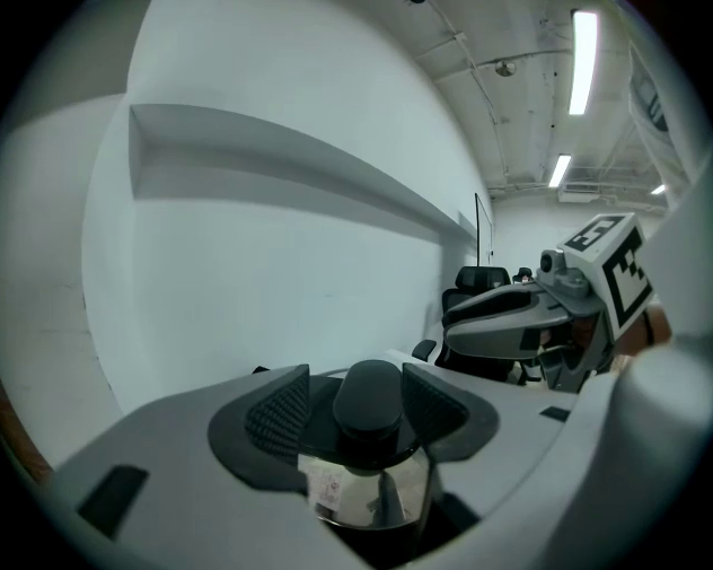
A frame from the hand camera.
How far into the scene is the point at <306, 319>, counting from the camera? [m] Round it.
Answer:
0.55 meters
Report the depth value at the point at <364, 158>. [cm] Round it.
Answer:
46 centimeters
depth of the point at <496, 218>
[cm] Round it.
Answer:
357 centimeters
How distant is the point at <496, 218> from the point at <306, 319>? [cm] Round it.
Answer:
527 centimeters
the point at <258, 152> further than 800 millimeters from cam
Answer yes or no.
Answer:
no
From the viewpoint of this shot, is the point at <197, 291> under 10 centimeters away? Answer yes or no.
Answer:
no
